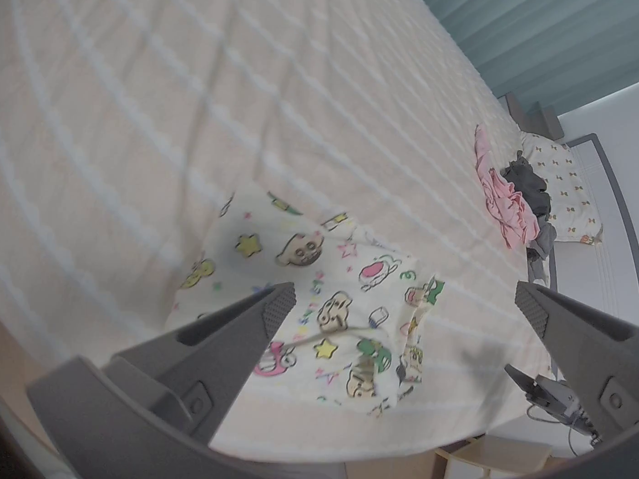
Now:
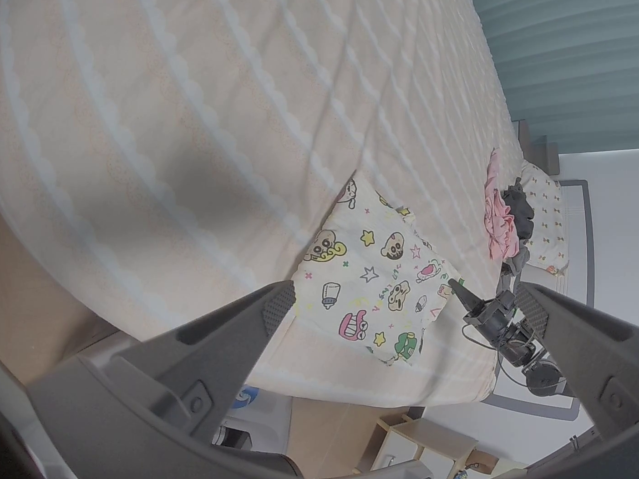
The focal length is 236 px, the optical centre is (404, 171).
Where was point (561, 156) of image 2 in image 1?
[560, 117]
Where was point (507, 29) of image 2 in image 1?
[458, 4]
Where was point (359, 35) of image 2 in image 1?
[244, 34]
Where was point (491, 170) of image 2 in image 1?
[479, 148]
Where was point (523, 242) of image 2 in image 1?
[543, 219]
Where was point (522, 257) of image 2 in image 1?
[547, 236]
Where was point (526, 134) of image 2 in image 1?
[517, 107]
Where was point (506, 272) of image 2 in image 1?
[534, 257]
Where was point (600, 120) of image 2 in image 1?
[588, 66]
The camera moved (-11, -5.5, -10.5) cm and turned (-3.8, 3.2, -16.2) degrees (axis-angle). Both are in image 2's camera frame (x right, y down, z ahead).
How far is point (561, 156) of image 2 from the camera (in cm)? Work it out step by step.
In image 1: (560, 117)
Lens distortion: too large to triangulate
Depth ≈ 174.7 cm
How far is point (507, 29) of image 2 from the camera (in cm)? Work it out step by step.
In image 1: (458, 4)
Lens distortion: too large to triangulate
Depth ≈ 120.8 cm
